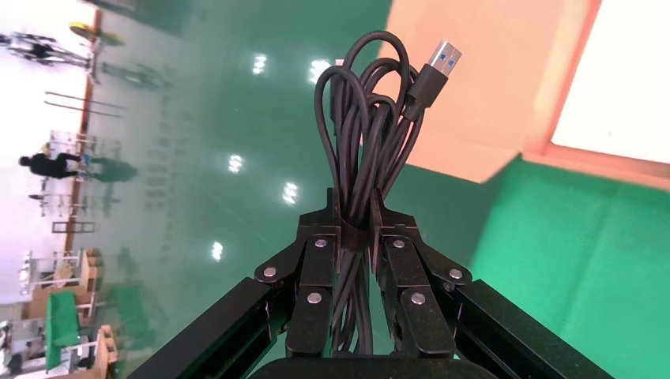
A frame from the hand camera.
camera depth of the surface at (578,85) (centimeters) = 33.5
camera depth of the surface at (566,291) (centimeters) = 33.7
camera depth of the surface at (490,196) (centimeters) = 39.2
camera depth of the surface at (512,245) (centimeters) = 37.4
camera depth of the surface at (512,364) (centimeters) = 8.6
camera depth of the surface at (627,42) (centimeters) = 31.2
